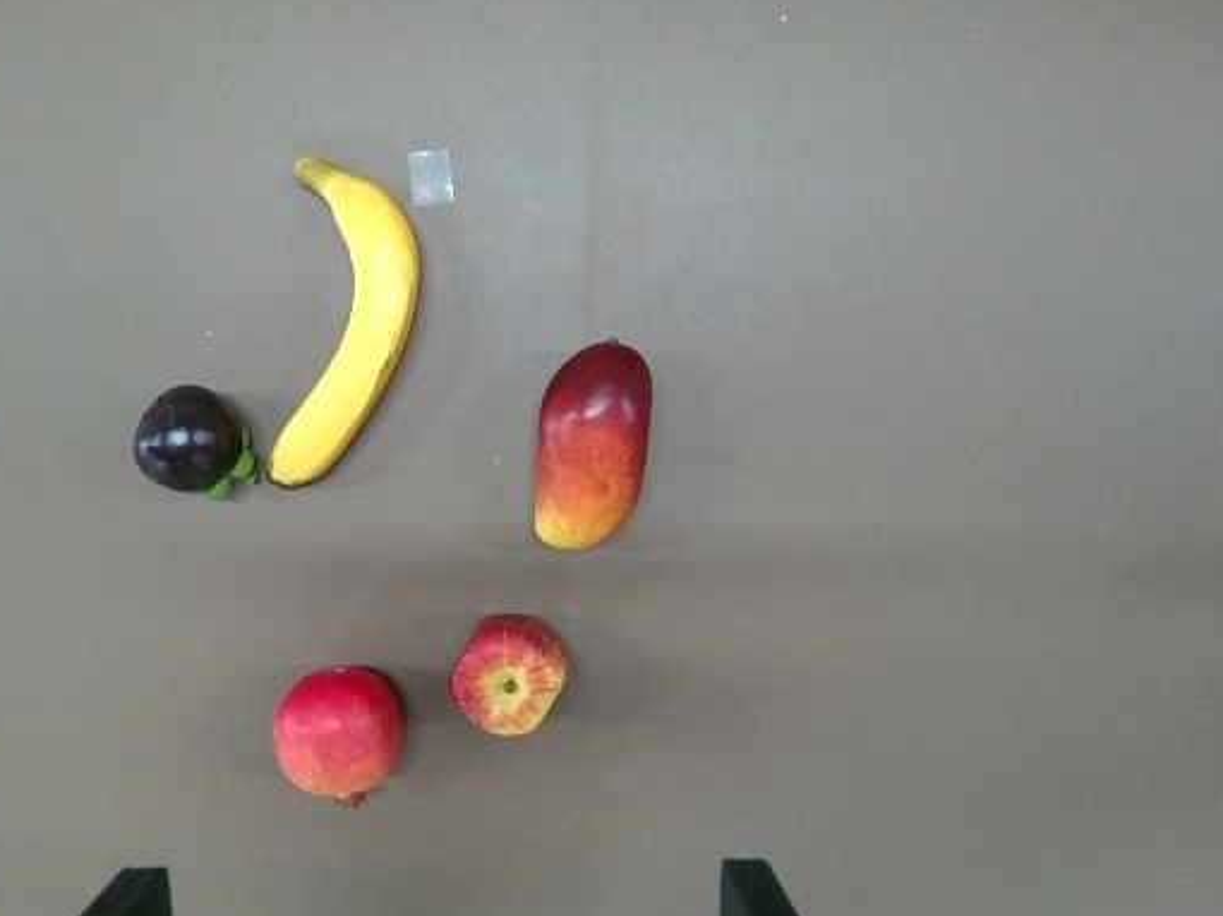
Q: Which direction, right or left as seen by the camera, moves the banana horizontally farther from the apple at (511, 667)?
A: Left
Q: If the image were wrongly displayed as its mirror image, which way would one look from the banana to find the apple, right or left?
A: Left
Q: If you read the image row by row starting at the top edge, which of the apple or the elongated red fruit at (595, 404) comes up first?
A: The elongated red fruit
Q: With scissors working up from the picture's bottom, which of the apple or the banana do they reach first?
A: The apple
